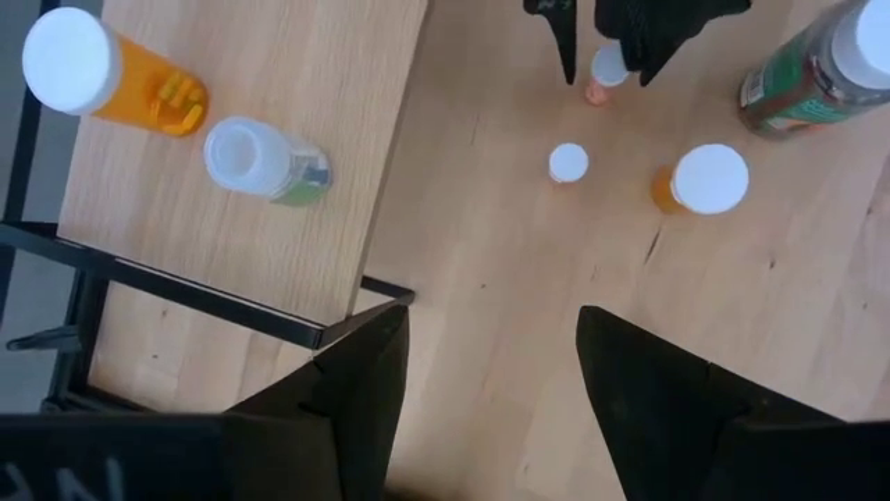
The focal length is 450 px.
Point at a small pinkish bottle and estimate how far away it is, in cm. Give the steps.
Location: (609, 74)
Edge pixels: (593, 63), (618, 84)
Apparent size = sqrt((618 - 593)^2 + (84 - 63)^2) = 33 px
Physical size ≈ 2.3 cm
Distance = focal length * physical size / apparent size = 450 * 2.3 / 33 = 31.4 cm
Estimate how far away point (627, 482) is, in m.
0.083
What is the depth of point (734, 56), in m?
0.354
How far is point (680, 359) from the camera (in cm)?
7.6
